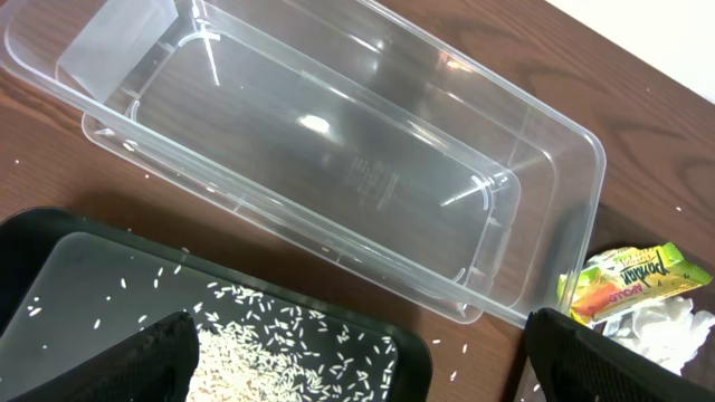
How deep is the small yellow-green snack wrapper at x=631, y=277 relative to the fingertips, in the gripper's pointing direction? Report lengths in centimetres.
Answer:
About 18.8 centimetres.
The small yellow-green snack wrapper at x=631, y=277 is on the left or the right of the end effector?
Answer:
Should be right.
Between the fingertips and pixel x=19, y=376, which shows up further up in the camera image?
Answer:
In the camera image, the fingertips appear further up.
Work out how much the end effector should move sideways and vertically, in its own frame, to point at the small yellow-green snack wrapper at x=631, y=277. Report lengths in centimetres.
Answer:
You'd move 24.2 centimetres to the right and 12.9 centimetres down.
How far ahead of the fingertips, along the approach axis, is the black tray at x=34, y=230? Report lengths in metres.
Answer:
0.116 metres from the fingertips.
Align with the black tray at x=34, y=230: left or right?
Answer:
My answer: left.
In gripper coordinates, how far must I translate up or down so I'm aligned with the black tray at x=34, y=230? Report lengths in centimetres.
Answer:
For the arm to point straight at the black tray at x=34, y=230, its up/down shift in the gripper's own frame is 3.9 centimetres down.
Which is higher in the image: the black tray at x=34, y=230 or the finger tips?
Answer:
The black tray at x=34, y=230 is higher in the image.
